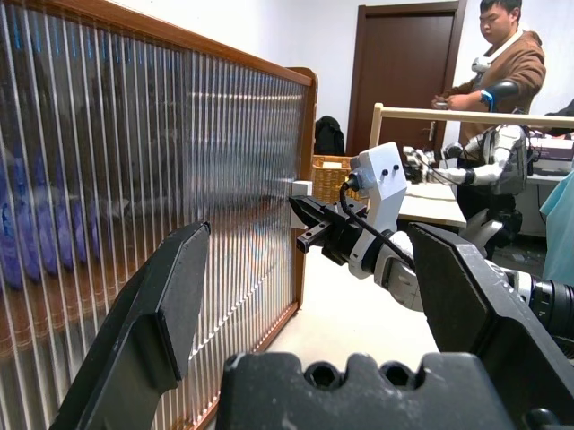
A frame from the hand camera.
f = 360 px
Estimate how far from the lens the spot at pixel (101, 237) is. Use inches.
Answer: 6.9
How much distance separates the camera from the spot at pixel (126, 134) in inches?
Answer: 7.0
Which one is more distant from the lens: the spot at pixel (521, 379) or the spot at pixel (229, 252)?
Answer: spot at pixel (229, 252)
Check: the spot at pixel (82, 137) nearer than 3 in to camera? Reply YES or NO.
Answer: NO
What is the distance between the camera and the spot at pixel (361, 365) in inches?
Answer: 2.5
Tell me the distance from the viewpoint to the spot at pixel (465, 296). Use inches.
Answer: 3.1
